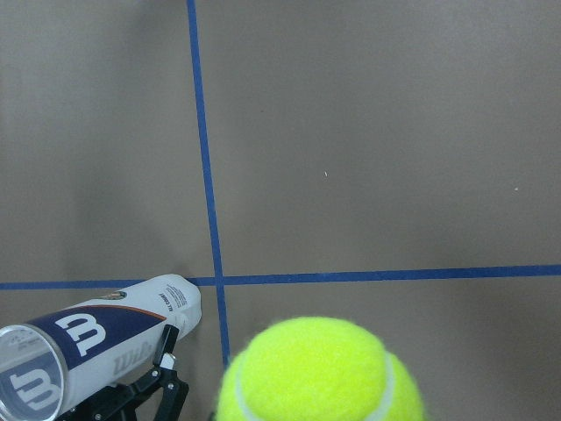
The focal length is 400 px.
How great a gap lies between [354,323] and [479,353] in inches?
4.77

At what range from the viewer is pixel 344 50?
16.45 inches

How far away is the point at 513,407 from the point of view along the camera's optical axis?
1.259 feet

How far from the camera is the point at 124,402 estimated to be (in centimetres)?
34.5

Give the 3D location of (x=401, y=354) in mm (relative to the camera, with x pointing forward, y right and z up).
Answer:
(413, 124, -149)

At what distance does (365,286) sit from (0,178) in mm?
519

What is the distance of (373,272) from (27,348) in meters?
0.315

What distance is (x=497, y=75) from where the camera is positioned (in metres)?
0.377

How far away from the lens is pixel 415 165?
40.2cm

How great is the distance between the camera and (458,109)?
38.8 cm

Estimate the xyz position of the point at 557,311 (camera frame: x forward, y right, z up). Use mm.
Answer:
(369, 254, -94)

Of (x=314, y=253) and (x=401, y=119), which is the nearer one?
(x=401, y=119)

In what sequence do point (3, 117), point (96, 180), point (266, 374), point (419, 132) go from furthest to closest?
1. point (3, 117)
2. point (96, 180)
3. point (419, 132)
4. point (266, 374)

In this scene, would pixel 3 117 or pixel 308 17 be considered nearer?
pixel 308 17

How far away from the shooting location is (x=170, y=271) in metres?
0.489

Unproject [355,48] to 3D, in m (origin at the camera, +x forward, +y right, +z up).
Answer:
(0.415, 0.077, 0.164)

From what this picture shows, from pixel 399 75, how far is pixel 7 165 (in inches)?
20.80

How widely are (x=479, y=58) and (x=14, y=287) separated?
2.110ft

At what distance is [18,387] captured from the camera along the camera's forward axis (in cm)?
30.5

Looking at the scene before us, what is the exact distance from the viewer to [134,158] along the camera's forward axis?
1.637 feet

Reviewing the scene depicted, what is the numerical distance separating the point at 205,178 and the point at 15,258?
316mm

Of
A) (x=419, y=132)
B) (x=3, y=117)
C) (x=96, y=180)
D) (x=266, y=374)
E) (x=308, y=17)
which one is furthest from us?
(x=3, y=117)
